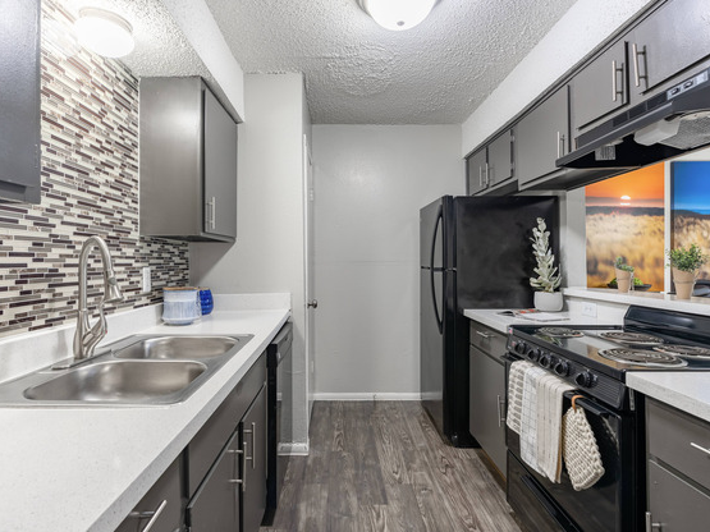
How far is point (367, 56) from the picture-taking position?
2.35m

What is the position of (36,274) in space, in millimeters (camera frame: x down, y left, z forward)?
(27, 1020, 1257)

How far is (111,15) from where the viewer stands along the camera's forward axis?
1390mm

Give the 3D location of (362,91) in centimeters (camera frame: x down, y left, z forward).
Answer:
(-125, -5, 282)

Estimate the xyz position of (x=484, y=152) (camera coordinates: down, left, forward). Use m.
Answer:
(-0.87, -0.99, 3.05)

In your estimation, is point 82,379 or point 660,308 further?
point 660,308

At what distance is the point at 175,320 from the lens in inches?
78.3

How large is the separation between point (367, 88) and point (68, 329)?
2.31 meters

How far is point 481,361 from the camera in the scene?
7.84ft

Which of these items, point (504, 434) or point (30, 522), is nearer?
point (30, 522)

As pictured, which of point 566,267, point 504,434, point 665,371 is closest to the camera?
point 665,371

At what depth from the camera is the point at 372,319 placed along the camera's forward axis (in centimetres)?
347

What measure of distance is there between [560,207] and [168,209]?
2.38 meters

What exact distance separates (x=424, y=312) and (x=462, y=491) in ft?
4.41

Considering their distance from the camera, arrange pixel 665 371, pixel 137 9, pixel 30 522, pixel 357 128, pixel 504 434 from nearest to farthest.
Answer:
1. pixel 30 522
2. pixel 665 371
3. pixel 137 9
4. pixel 504 434
5. pixel 357 128

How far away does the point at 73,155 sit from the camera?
4.73 feet

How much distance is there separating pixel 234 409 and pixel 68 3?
1516mm

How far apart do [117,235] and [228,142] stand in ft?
2.94

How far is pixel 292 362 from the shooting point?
2507 mm

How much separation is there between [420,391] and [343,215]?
168 cm

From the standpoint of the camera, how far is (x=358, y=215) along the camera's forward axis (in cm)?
346

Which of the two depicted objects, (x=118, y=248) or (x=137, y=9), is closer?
(x=137, y=9)

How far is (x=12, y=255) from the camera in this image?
3.82 feet
